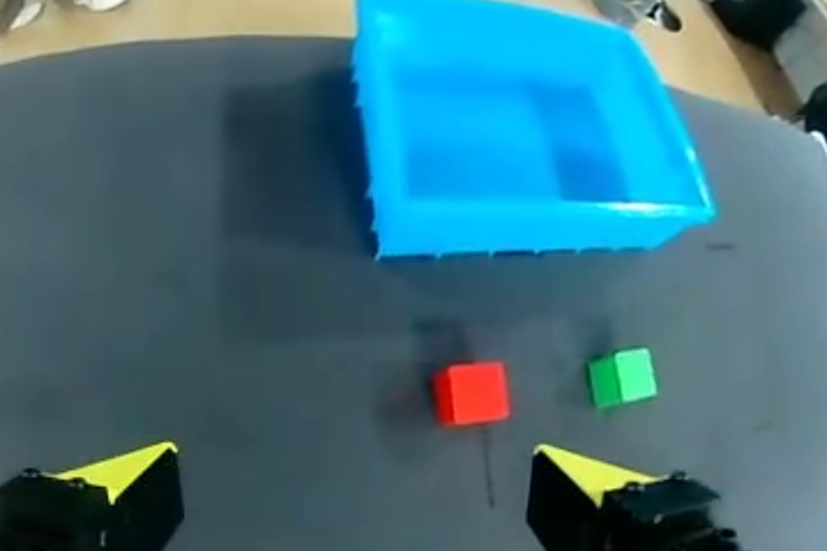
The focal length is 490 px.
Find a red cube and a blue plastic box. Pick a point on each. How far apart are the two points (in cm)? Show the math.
Red cube: pixel (473, 397), depth ≈ 23.4 cm
Blue plastic box: pixel (524, 127), depth ≈ 33.4 cm
Difference across the image ≈ 18.4 cm
Depth difference = 33.4 − 23.4 = 10.0 cm
Total distance = √(difference across the image² + depth difference²) = √(18.4² + 10.0²) = 20.9 cm
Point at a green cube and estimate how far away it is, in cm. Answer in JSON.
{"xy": [620, 379], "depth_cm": 24.8}
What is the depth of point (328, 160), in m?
0.306
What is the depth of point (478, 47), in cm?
31.7
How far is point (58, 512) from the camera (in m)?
0.064
